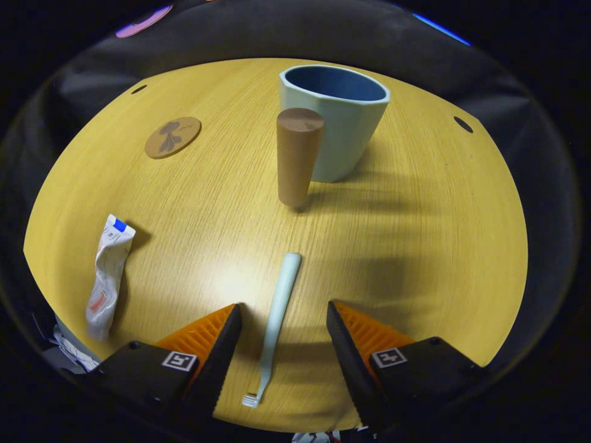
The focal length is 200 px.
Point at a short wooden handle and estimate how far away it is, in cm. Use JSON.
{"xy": [300, 122], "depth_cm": 7.8}
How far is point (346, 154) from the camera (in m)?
0.138
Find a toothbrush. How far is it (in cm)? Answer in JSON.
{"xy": [290, 266], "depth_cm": 15.0}
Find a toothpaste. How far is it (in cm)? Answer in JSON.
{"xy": [117, 232], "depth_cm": 13.6}
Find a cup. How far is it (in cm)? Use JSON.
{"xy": [328, 90], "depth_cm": 13.1}
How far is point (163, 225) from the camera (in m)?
0.168
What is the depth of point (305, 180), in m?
0.119
